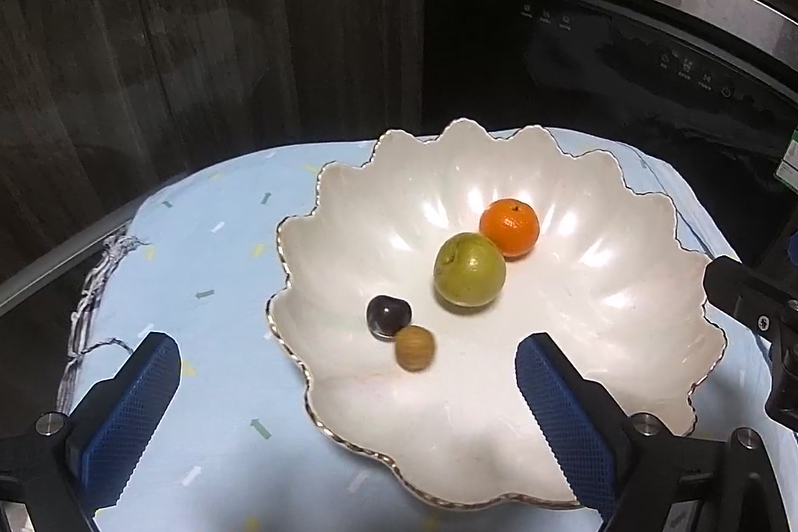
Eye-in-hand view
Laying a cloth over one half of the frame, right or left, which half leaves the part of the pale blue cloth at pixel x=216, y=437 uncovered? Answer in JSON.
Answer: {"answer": "right"}
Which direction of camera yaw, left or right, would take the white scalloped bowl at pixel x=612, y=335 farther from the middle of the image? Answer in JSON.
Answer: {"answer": "left"}
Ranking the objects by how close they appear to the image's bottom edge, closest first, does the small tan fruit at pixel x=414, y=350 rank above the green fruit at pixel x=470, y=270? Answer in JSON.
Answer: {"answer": "yes"}
